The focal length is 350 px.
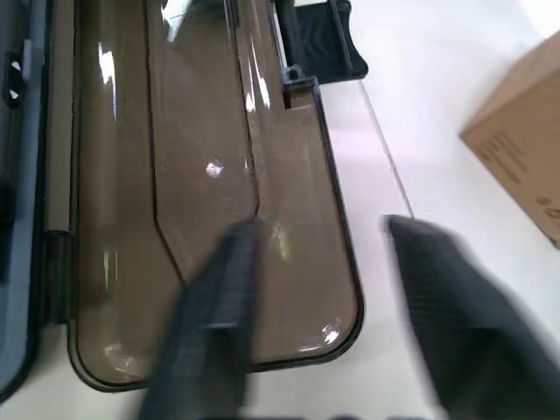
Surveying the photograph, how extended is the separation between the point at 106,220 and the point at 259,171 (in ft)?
0.21

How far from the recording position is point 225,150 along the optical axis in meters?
0.15

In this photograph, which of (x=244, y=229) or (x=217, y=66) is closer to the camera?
(x=244, y=229)

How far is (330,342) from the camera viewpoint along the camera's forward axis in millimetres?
107

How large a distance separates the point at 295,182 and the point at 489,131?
200 millimetres

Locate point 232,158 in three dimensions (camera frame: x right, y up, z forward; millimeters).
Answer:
(-18, 21, 145)

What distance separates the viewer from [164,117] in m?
0.15

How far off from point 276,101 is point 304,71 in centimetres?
1.6

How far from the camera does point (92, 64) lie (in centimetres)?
15.4

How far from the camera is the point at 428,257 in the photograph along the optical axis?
0.245ft

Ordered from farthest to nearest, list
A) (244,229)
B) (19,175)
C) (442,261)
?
(19,175) → (244,229) → (442,261)

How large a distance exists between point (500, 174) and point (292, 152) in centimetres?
21.3

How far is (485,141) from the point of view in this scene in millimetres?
258

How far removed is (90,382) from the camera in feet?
0.36

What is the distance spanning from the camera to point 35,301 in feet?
0.36

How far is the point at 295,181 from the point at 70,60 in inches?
4.47

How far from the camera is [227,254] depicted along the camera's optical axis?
7.8cm

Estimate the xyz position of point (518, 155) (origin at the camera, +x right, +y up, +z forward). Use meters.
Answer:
(0.178, 0.040, 0.251)

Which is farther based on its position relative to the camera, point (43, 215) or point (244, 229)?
point (43, 215)

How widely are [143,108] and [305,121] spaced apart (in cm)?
7.5

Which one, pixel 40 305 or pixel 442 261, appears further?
pixel 40 305

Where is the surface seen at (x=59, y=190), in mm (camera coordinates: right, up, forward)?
(-83, 7, 131)

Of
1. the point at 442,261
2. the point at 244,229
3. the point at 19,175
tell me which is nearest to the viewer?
the point at 442,261
